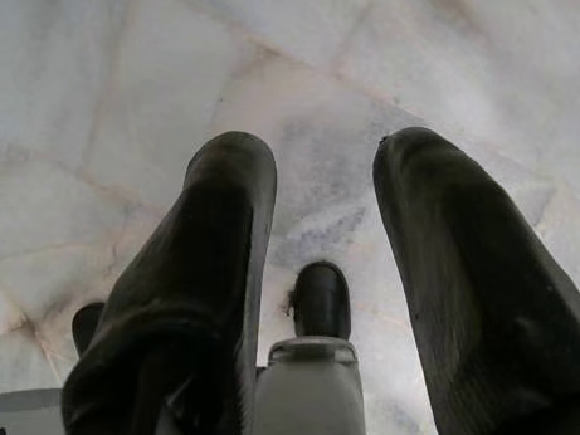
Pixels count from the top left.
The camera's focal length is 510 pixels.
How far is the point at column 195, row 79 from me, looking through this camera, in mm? 657 mm.
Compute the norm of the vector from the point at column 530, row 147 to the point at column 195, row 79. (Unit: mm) Close to 430 mm.
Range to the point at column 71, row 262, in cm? I'd estimate 69.0 cm.
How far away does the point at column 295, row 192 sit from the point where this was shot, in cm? The depth is 65.5 cm.
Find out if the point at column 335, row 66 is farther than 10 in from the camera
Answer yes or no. Yes
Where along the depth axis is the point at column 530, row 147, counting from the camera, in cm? That's 62.2 cm.
